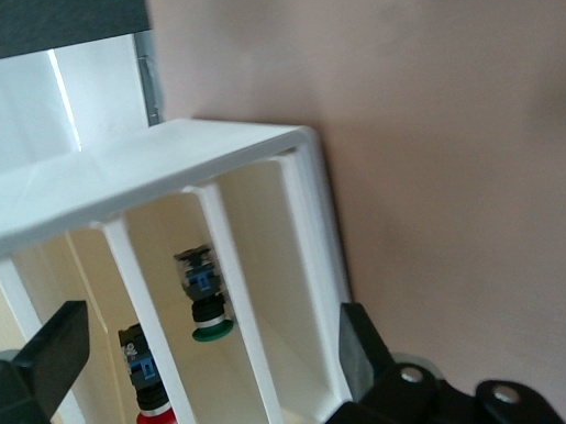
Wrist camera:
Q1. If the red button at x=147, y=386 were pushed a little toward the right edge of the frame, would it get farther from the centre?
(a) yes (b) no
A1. (b)

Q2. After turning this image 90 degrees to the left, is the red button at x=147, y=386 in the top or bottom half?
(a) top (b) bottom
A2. (b)

